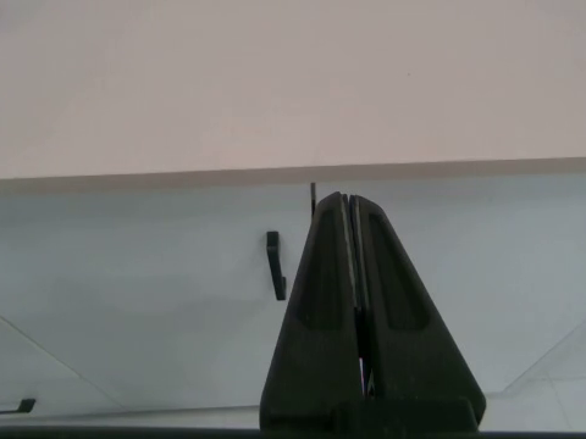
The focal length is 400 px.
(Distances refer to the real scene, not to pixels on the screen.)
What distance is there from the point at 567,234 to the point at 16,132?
1.643ft

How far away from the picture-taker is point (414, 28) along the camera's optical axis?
17.24 inches

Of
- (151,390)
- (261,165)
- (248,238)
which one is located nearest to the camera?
(261,165)

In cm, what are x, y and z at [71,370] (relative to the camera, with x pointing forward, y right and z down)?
(64.6, -34.7, 23.8)

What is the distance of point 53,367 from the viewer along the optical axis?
632 millimetres

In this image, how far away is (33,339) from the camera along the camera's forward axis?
552 mm

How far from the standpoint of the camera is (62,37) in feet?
1.457

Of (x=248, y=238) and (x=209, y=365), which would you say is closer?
(x=248, y=238)

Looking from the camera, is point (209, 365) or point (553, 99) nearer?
point (553, 99)

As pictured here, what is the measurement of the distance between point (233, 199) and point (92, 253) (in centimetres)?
16.2

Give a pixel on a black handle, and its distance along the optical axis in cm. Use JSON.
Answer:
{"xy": [275, 262], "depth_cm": 40.0}

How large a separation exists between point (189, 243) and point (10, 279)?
20.5 cm

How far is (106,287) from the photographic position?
0.455 meters

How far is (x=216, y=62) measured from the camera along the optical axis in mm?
397

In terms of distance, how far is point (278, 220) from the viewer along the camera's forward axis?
379 mm

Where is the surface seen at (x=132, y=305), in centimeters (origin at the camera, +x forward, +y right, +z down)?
(48.8, -19.1, 10.4)

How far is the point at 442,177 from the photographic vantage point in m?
0.310

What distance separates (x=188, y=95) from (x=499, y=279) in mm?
383
